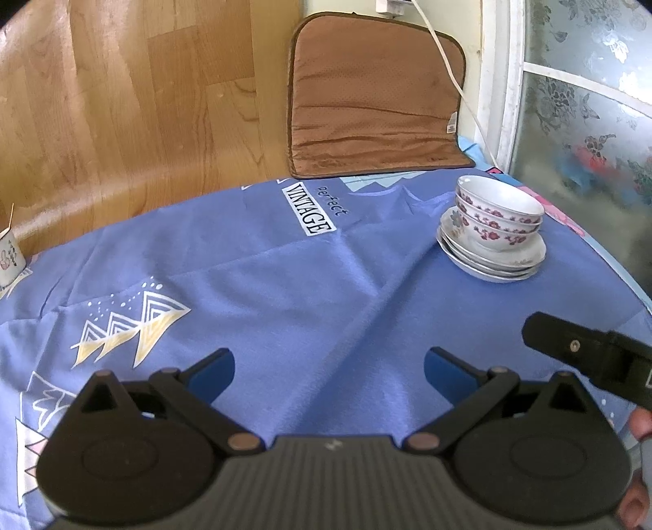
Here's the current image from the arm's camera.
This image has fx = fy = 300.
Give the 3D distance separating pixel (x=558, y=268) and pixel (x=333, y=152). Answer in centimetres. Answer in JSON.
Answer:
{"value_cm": 43.2}
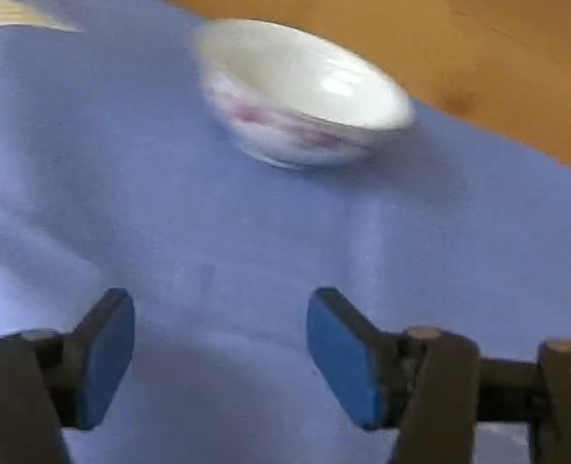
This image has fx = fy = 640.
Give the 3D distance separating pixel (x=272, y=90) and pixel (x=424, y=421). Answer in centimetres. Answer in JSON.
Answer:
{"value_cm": 23.1}
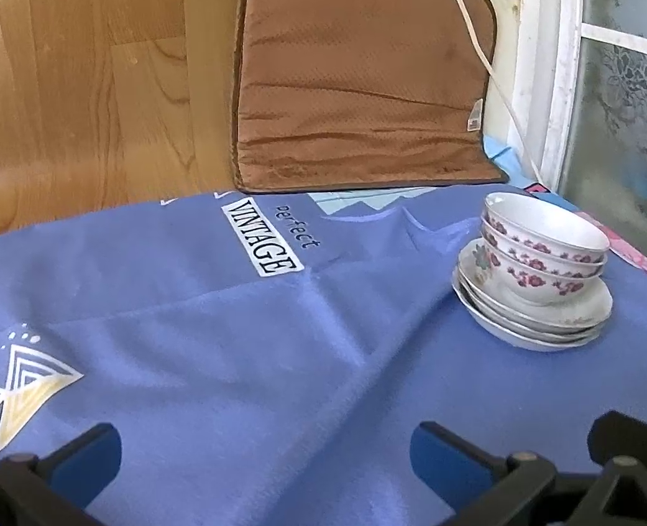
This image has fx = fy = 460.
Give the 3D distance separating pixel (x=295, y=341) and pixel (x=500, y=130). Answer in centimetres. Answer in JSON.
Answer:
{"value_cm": 59.7}
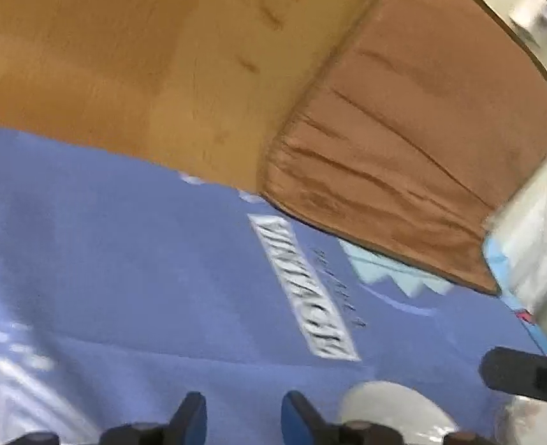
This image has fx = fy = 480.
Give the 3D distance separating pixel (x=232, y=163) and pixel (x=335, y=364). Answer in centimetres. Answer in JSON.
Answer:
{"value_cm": 26.6}
